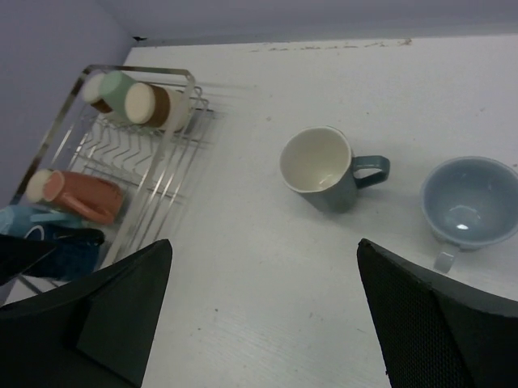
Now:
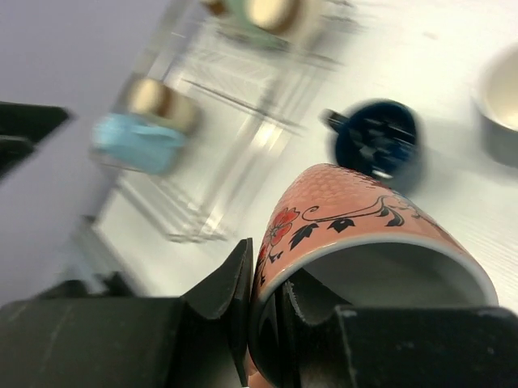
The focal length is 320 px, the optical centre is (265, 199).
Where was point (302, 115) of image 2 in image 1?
[185, 188]
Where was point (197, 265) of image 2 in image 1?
hidden
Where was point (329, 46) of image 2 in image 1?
[200, 130]
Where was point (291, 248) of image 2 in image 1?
moved
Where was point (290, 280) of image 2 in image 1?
on the gripper
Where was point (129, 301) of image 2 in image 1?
on the gripper
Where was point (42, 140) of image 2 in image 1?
out of view
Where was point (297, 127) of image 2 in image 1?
[180, 198]
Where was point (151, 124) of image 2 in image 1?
[47, 211]
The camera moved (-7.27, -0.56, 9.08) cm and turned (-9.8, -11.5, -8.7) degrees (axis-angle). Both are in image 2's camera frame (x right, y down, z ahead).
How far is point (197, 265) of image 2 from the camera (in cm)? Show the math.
In image 1: hidden, so can't triangulate
Depth ≈ 50.8 cm
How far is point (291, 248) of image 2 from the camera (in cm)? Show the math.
In image 1: it moved, so can't triangulate
Depth ≈ 9.8 cm
